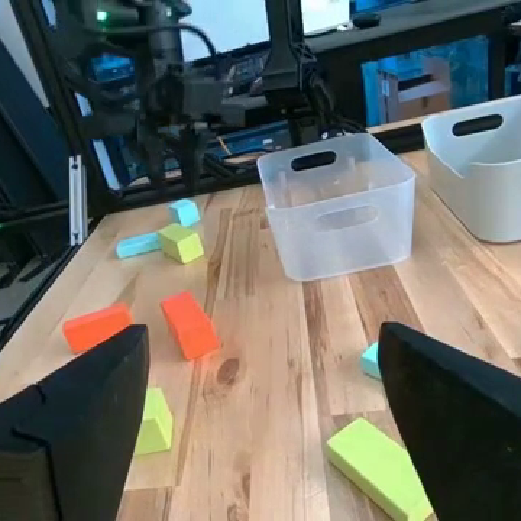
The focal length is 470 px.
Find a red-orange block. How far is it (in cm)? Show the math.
Position in the image: (94, 326)
Opposite edges: (67, 339), (130, 317)
Apparent span = sqrt((130 - 67)**2 + (339 - 317)**2) = 67 px
Actual span ~ 6.2 cm
Depth = focal length * actual span / apparent span = 470 * 6.2 / 67 = 43.5 cm
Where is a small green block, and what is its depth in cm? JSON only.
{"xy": [181, 245], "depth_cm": 55.6}
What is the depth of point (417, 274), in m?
0.430
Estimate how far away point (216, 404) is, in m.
0.346
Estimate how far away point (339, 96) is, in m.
1.043
